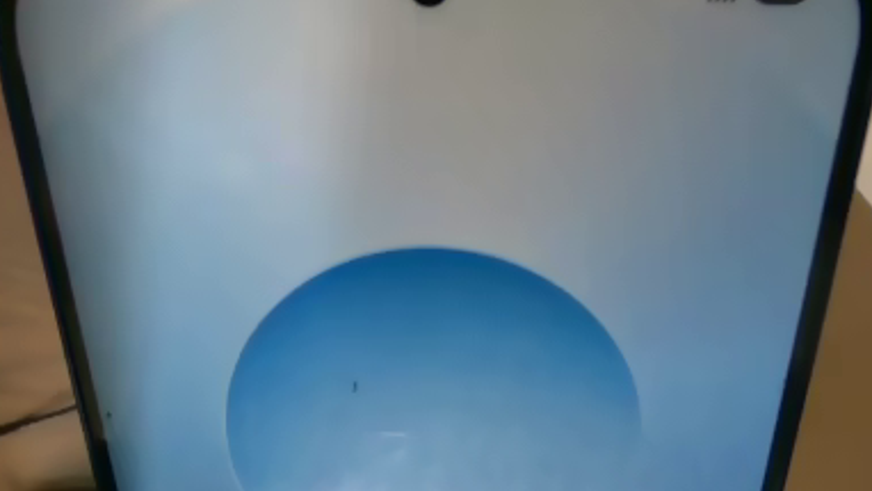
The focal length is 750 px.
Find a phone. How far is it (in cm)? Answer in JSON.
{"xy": [437, 158], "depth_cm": 6.5}
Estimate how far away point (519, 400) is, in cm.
7.4
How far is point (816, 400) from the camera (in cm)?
85.0
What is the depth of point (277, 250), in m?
0.069
